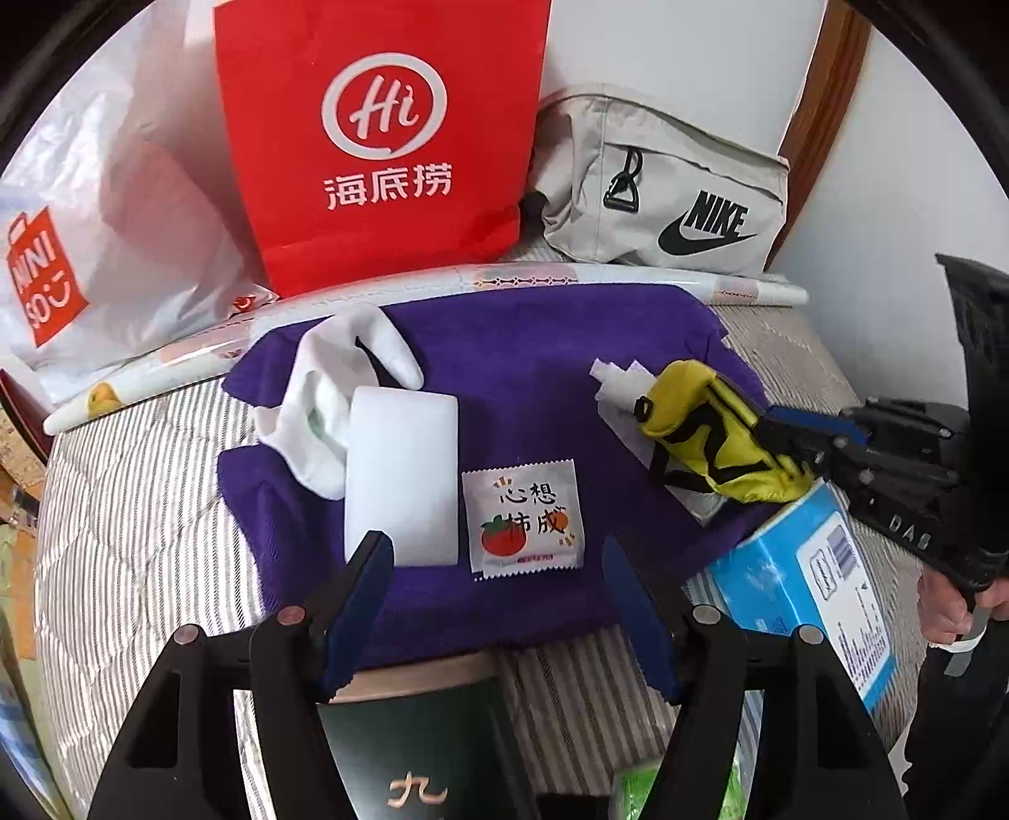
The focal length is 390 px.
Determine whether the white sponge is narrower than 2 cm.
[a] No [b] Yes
a
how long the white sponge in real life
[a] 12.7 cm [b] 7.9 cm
b
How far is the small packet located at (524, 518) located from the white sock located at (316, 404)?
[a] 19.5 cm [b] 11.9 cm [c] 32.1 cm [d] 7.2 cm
b
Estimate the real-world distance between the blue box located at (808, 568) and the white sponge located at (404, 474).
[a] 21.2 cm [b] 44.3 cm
a
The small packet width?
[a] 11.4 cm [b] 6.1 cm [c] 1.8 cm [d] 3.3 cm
b
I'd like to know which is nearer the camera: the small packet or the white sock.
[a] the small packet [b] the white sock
b
